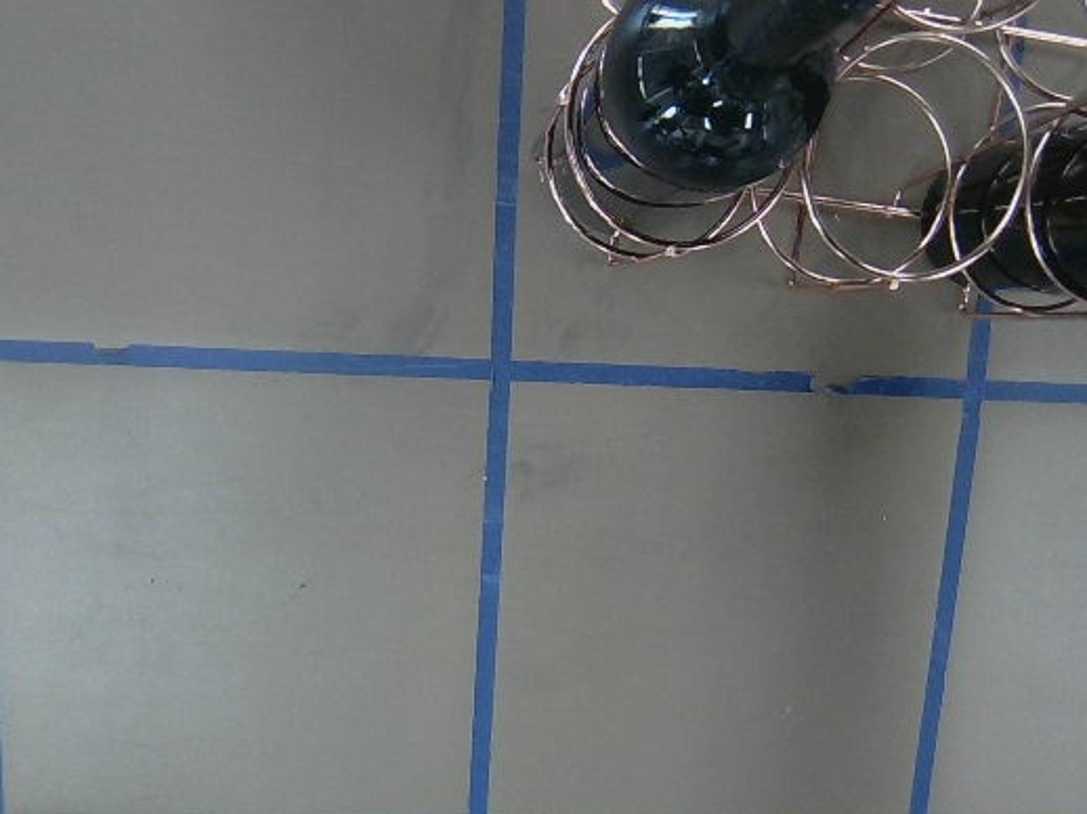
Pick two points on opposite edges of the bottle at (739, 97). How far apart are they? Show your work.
Actual size ~ 7.0 cm
Endpoints: (597, 97), (827, 97)
Size in the image = 827 - 597 = 230 px
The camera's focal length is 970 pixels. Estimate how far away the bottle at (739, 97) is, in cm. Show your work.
Depth = focal length * actual size / size in the image = 970 * 7.0 / 230 = 29.5 cm
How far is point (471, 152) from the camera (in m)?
0.45
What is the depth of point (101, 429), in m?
0.46
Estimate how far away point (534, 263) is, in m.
0.46
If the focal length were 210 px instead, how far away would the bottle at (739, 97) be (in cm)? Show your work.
Depth = focal length * actual size / size in the image = 210 * 7.0 / 230 = 6.4 cm
